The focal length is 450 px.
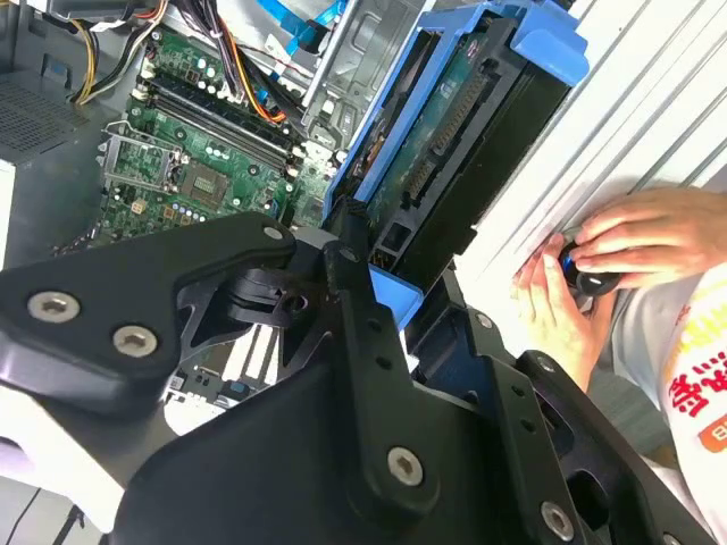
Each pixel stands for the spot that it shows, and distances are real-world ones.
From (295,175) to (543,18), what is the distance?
1.127ft

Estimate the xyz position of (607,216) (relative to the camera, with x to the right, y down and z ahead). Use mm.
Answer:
(241, -53, 439)

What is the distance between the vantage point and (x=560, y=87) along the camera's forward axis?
0.10 meters

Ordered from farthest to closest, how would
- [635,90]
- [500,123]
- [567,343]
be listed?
[567,343], [635,90], [500,123]

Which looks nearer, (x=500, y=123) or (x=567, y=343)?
(x=500, y=123)

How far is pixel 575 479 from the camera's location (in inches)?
3.76

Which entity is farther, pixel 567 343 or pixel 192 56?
pixel 567 343

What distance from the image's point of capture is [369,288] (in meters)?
0.10

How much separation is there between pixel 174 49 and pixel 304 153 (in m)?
0.14

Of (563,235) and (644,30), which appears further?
(563,235)

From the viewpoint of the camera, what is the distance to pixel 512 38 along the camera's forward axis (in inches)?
4.04

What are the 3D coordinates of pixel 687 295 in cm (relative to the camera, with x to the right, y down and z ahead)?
(46.4, 3.6, 63.3)

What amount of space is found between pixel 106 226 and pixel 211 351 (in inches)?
6.98

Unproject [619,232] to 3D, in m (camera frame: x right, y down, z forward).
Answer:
(0.245, -0.036, 0.425)

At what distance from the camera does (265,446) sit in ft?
0.21

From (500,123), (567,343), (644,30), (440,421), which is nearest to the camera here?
(440,421)

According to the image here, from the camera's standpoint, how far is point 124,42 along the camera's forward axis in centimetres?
39.1

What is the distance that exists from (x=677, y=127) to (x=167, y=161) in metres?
0.49

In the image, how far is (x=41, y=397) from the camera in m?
0.06

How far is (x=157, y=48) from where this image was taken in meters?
0.39

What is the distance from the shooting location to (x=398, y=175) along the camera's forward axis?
0.14 metres

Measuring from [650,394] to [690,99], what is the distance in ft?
1.68

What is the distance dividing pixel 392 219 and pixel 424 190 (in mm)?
13
